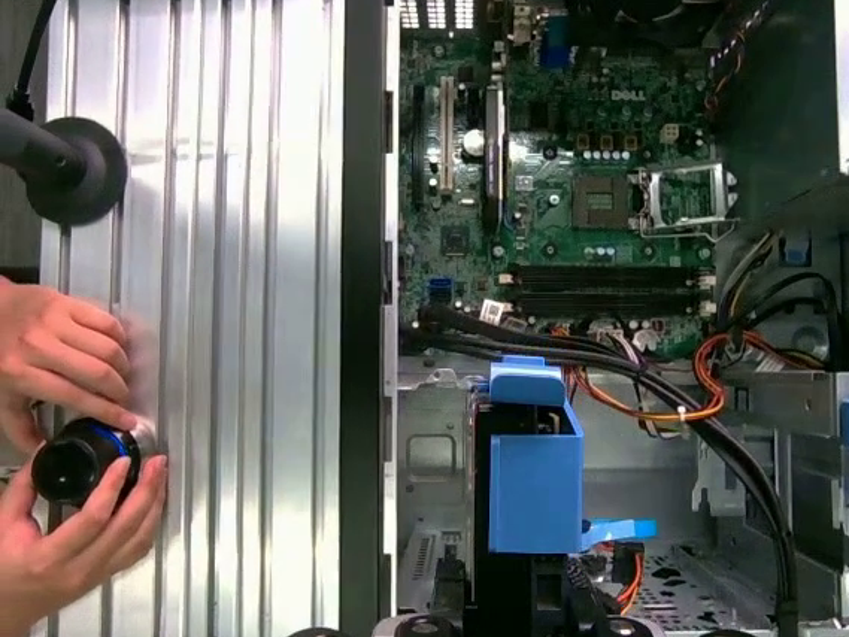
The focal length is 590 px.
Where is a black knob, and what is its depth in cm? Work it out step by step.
Position in the image: (75, 460)
Edge pixels: (87, 497), (97, 421)
Span in the image = √((97 − 87)² + (497 − 421)²) = 77 px
Physical span ≈ 5.6 cm
Depth = focal length × physical span / span in the image = 590 × 5.6 / 77 = 42.9 cm
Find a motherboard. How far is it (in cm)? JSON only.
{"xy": [564, 184], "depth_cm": 44.7}
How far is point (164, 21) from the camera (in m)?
0.46
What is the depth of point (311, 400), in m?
0.45
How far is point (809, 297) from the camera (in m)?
0.46
